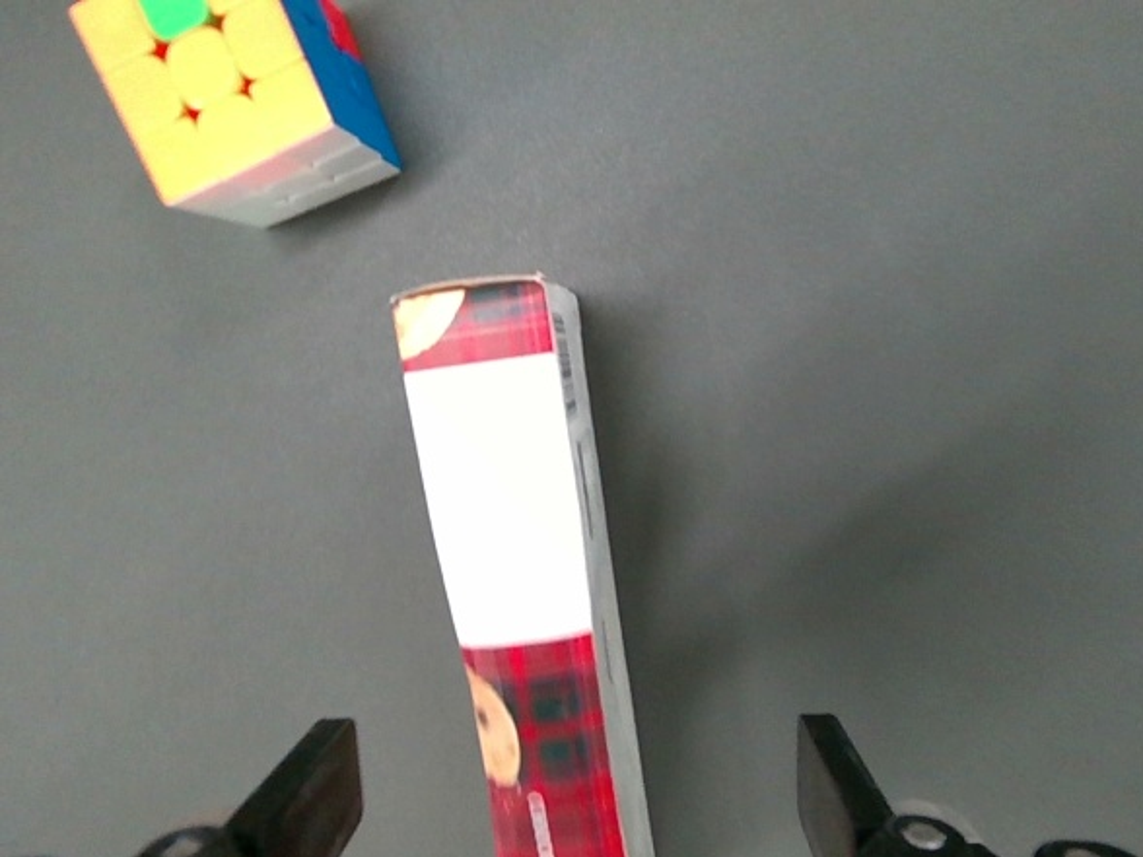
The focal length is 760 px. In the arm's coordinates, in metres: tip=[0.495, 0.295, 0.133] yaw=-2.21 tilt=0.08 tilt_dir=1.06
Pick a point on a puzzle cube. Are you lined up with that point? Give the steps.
Puzzle cube: pixel (243, 98)
Where the gripper would land: (598, 632)
Offset right in the picture ≈ -0.100 m
Offset up in the picture ≈ 0.150 m
Picture right, in the arm's axes = (cos(yaw), sin(yaw)) = (cos(-2.21), sin(-2.21)) = (-0.597, -0.803)
Picture up, in the arm's axes = (-sin(yaw), cos(yaw)) = (0.803, -0.597)
Move = offset right × picture right + offset up × picture up = -0.100 × (-0.597, -0.803) + 0.150 × (0.803, -0.597) = (0.180, -0.009) m
Target = tip + move = (0.495, 0.295) + (0.180, -0.009) = (0.675, 0.286) m
Distance to move = √(0.180² + (-0.009)²) = 0.180 m
Lined up (within 0.02 m)? 0.180 ≥ 0.02, so no
